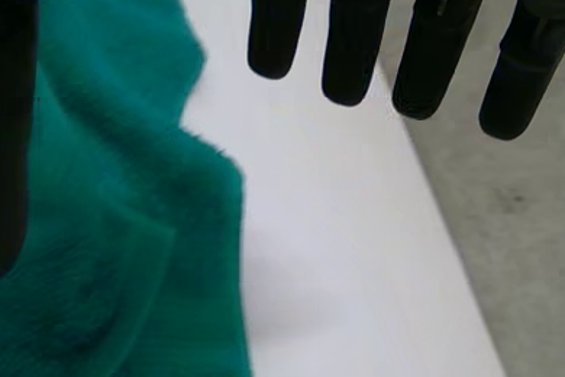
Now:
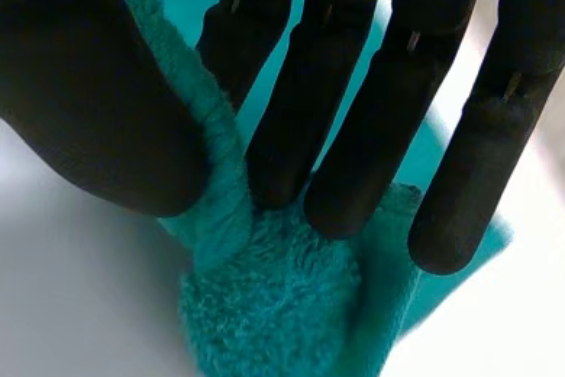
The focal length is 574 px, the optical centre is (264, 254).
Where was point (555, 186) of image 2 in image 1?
[478, 337]
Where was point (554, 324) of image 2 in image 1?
out of view
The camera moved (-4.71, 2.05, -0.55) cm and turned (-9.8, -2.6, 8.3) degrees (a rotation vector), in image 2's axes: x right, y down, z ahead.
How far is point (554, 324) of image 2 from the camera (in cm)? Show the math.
Match in image 1: out of view, so can't triangulate
Depth ≈ 40.9 cm
